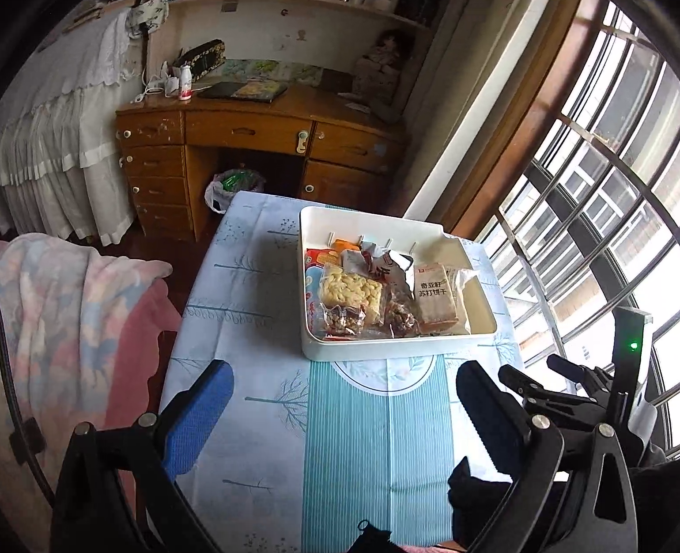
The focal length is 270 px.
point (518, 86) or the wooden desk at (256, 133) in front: point (518, 86)
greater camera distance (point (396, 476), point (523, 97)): point (523, 97)
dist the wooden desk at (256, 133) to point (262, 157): 47.7 centimetres
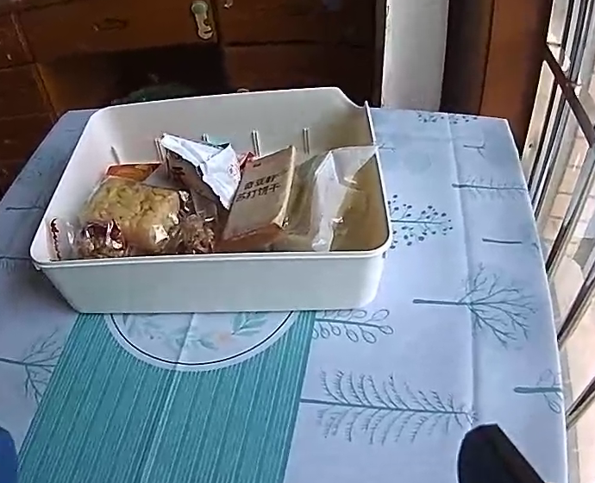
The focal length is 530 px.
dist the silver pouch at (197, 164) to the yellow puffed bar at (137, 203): 7.2 centimetres
